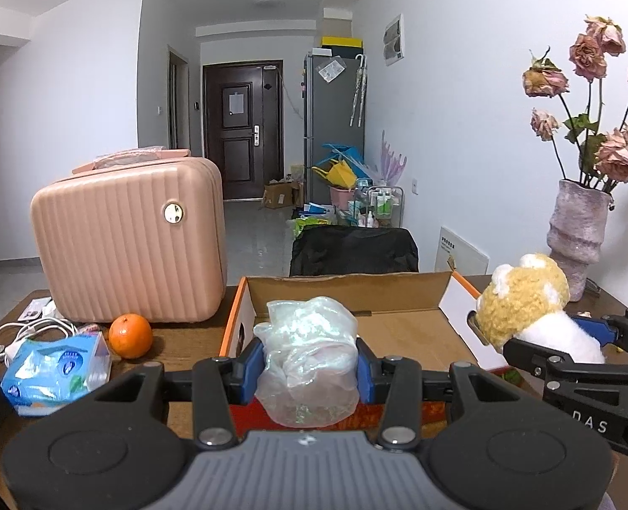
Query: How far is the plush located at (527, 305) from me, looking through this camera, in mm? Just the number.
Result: 163
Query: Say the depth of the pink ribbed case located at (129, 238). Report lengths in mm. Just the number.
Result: 364
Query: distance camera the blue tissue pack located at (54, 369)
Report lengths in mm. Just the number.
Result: 244
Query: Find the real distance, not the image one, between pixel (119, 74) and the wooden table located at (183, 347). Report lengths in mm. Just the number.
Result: 2636
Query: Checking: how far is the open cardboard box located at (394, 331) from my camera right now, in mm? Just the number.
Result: 436
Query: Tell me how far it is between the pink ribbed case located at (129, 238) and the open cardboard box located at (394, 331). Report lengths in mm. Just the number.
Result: 391
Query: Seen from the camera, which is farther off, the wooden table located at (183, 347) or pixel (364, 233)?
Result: pixel (364, 233)
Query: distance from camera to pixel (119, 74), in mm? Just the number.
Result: 1901
